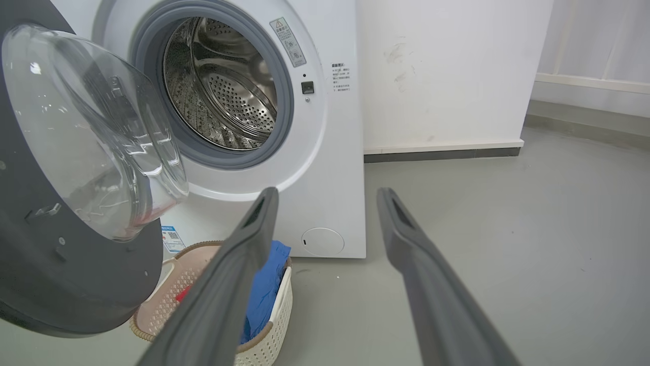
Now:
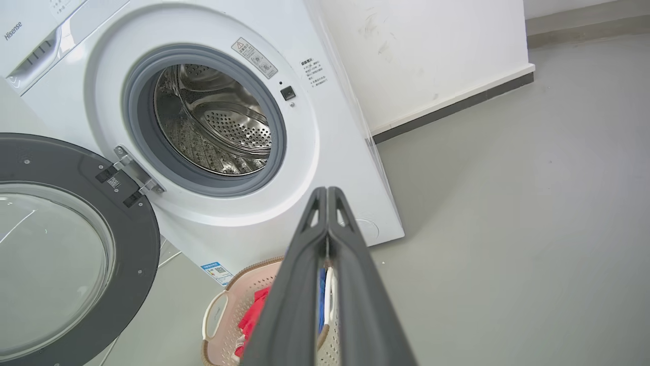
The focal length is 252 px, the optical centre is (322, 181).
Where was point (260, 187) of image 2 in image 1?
[244, 168]
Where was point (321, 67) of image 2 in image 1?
[348, 75]
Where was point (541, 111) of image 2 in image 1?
[516, 184]
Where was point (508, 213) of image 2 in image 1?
[463, 266]
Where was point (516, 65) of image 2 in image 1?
[507, 136]
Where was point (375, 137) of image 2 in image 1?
[365, 156]
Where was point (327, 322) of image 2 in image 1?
[272, 319]
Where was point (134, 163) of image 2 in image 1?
[122, 99]
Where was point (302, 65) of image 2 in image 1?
[332, 67]
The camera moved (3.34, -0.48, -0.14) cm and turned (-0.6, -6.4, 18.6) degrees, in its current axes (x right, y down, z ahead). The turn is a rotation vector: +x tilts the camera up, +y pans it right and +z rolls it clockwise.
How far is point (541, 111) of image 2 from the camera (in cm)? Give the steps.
Same point in image 1: (516, 184)
Lens distortion: too large to triangulate
Depth by eye ≈ 82.6 cm
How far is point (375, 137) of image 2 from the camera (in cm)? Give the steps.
Same point in image 1: (365, 156)
Lens distortion: small
Without the rotation = (365, 156) rotated by (0.6, 6.4, -18.6) degrees = (383, 135)
Shift in x = 383 - 375 = 8 px, too small to triangulate
Depth by eye ≈ 114.4 cm
